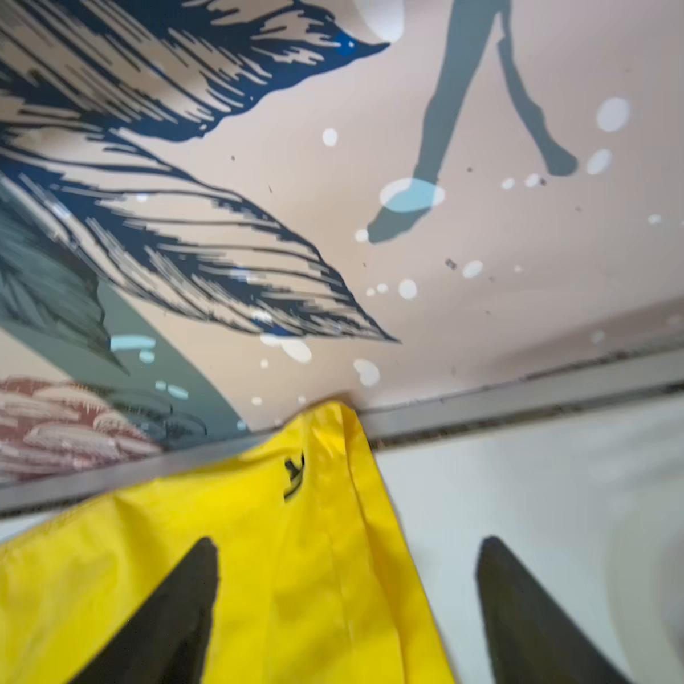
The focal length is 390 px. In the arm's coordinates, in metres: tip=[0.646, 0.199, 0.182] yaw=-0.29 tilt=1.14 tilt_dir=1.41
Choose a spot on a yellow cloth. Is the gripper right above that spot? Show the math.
Yellow cloth: pixel (322, 614)
Where the gripper would land: (418, 608)
Offset right in the image: about -0.051 m
Offset up in the image: about -0.003 m
Image right, in the arm's axes = (cos(yaw), sin(yaw)) = (cos(-0.29), sin(-0.29)) = (0.958, -0.286)
Image up, in the arm's axes = (-sin(yaw), cos(yaw)) = (0.286, 0.958)
Move = offset right * image right + offset up * image up = -0.051 * (0.958, -0.286) + (-0.003) * (0.286, 0.958) = (-0.050, 0.012) m
Target = tip + move = (0.646, 0.199) + (-0.050, 0.012) = (0.596, 0.211) m
Distance to move = sqrt((-0.050)^2 + 0.012^2) = 0.051 m
Lined up (within 0.02 m)? 0.051 >= 0.02, so no
